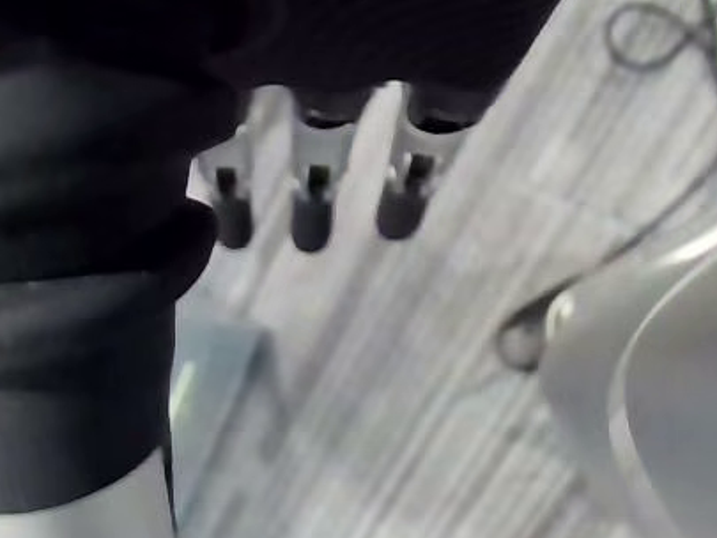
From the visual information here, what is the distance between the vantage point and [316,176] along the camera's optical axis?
6.26 inches

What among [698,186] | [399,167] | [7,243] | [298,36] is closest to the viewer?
[7,243]

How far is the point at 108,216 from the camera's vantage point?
49mm

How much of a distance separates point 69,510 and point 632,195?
1.984 ft

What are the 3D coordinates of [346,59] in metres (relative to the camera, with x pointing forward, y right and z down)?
(0.073, -0.002, -0.027)

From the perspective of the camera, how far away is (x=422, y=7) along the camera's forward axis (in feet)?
0.220

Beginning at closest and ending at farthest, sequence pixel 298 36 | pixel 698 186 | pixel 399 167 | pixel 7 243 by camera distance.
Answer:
pixel 7 243 < pixel 298 36 < pixel 399 167 < pixel 698 186

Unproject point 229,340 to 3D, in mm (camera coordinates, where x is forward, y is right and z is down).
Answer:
(631, -158, 87)

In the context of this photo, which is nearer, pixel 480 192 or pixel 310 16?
pixel 310 16

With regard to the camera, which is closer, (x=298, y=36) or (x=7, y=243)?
(x=7, y=243)

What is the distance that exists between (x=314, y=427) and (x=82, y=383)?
0.641 meters

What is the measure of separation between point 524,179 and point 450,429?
0.286 meters

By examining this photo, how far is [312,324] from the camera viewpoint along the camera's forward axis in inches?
26.52

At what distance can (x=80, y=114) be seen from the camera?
42 mm

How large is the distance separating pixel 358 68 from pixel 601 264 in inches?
21.74

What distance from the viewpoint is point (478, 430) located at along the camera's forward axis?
1.976 ft

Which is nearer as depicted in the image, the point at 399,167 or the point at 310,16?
the point at 310,16

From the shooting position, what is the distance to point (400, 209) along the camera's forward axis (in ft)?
0.602

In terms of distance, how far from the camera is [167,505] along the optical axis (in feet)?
0.240

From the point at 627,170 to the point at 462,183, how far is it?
158 mm

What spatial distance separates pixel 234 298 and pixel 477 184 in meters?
0.302

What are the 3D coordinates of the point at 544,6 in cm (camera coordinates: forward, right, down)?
(8.1, 2.5, -3.6)

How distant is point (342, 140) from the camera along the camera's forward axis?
0.458ft
